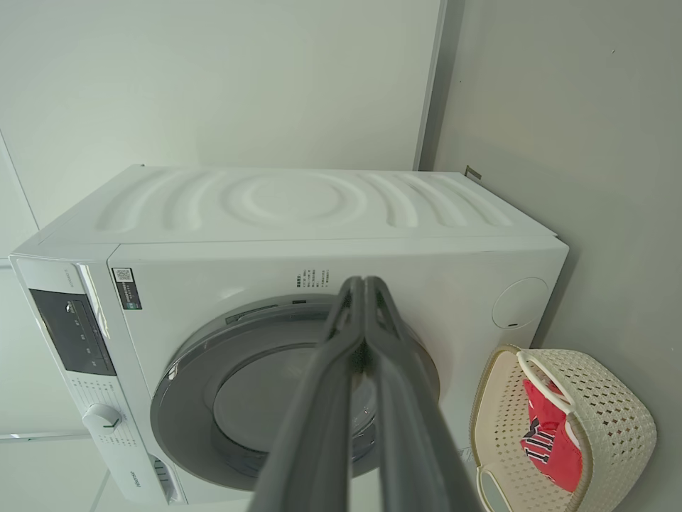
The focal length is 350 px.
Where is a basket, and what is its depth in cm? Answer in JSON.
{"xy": [615, 471], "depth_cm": 41.6}
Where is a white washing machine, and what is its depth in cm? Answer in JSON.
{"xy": [182, 276], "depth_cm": 47.1}
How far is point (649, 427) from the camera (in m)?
0.43
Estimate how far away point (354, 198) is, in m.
0.69
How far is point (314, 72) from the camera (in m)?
0.92
